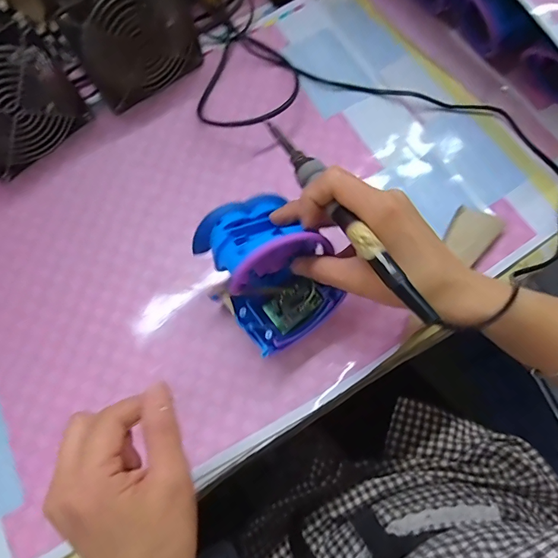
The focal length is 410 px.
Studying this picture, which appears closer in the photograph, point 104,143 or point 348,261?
point 348,261

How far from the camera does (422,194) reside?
1.298 ft

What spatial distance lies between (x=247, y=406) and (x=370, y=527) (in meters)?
0.174

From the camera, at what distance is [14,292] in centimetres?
38.5

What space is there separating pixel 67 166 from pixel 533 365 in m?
0.470

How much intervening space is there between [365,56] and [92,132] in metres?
0.311

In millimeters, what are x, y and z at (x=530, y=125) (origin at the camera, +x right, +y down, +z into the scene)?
(253, -155, 411)

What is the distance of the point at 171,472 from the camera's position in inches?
8.83

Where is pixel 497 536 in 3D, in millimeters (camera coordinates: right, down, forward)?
(175, 206, 326)

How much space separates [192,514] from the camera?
0.740 ft

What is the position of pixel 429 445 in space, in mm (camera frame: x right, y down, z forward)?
(174, 192, 471)

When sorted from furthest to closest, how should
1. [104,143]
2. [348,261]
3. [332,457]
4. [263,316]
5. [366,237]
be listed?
[332,457]
[104,143]
[263,316]
[348,261]
[366,237]

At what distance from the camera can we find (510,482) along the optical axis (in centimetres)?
43.0

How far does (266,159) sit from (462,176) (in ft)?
0.632

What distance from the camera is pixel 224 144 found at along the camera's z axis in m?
0.421

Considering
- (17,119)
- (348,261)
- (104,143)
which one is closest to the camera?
(348,261)

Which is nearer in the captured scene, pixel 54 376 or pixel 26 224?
pixel 54 376

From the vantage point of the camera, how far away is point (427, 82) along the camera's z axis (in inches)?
16.95

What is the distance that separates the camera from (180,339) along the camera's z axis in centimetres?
36.4

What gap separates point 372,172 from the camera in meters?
0.406

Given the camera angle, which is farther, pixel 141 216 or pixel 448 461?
pixel 448 461

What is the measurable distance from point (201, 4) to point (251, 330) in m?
0.385

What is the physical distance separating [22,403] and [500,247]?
44.0cm
